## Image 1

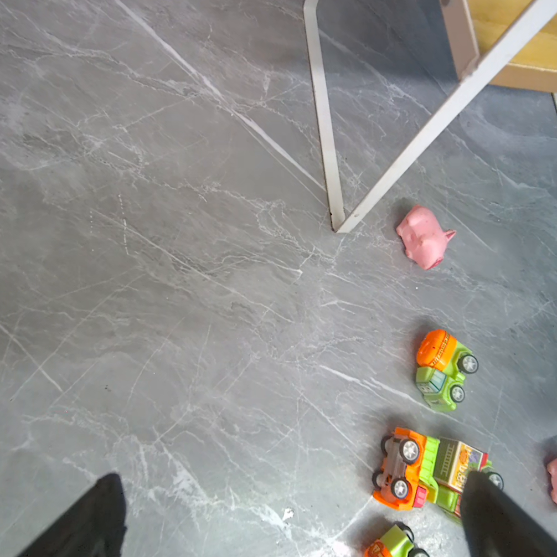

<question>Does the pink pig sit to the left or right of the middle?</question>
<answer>right</answer>
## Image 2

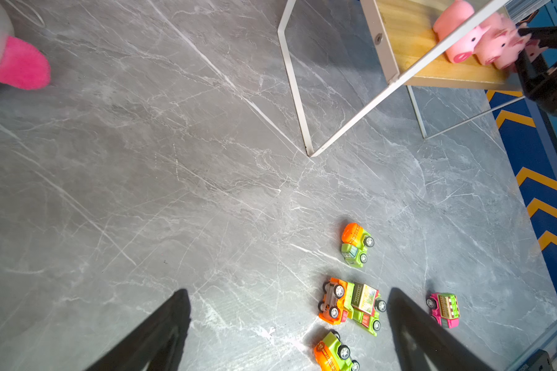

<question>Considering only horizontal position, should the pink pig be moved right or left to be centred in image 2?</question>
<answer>left</answer>
